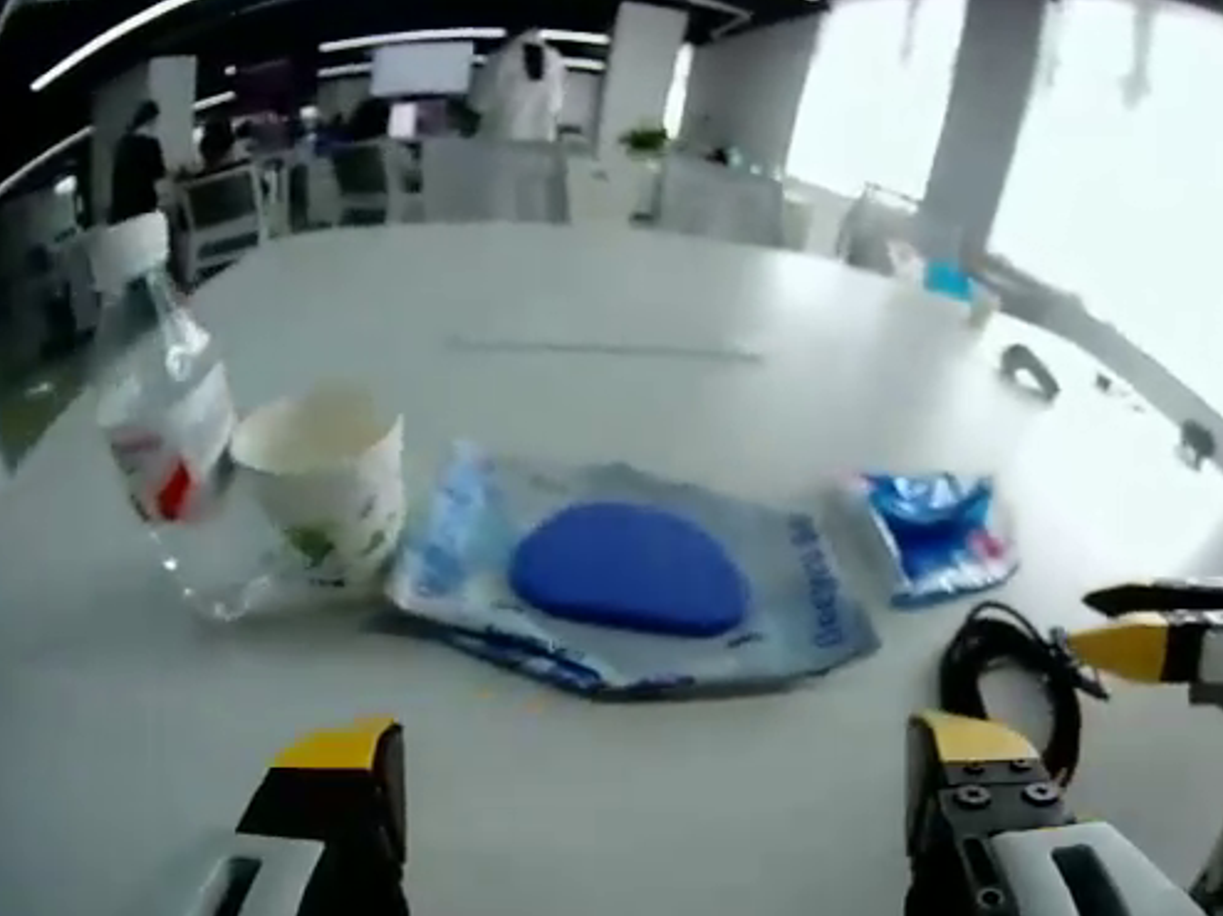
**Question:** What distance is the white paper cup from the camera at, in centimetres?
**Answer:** 19.5 centimeters

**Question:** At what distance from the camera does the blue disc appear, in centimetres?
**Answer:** 24.3 centimeters

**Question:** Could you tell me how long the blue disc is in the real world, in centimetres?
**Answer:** 10.9 centimeters

